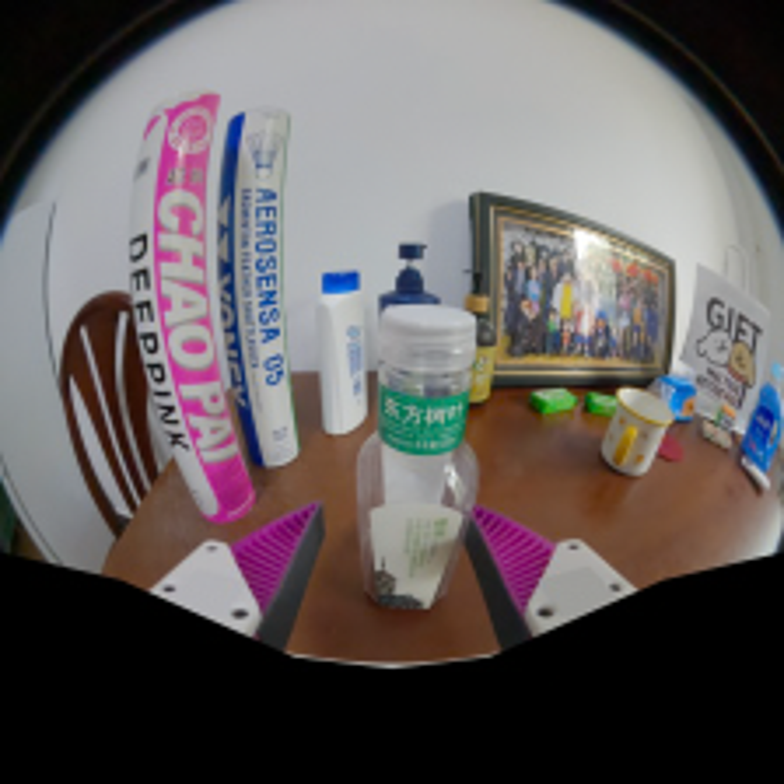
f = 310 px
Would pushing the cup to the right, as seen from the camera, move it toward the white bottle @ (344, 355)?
no
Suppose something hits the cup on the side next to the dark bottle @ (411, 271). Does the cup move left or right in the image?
right
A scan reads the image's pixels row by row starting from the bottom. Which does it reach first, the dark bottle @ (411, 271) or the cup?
the cup
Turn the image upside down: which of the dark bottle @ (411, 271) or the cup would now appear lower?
the dark bottle
